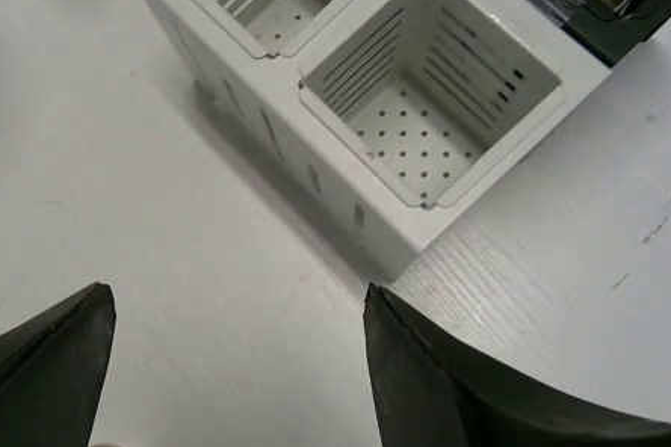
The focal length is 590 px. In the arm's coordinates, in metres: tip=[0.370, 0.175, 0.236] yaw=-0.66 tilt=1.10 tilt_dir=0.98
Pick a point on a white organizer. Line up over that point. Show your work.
White organizer: pixel (389, 67)
Spot straight below the gripper: (302, 336)
Error right in the picture ≈ 0.054 m
Error up in the picture ≈ 0.144 m
Picture right, in the arm's axes = (cos(yaw), sin(yaw)) = (cos(-0.66), sin(-0.66)) = (0.790, -0.613)
Picture up, in the arm's axes = (-sin(yaw), cos(yaw)) = (0.613, 0.790)
Move = error right · picture right + error up · picture up = 0.054 · (0.790, -0.613) + 0.144 · (0.613, 0.790) = (0.131, 0.081) m
New position = tip + move = (0.370, 0.175) + (0.131, 0.081) = (0.501, 0.256) m
Length of the move = √(0.131² + 0.081²) = 0.154 m
Already lined up (within 0.02 m)? 0.154 ≥ 0.02, so no
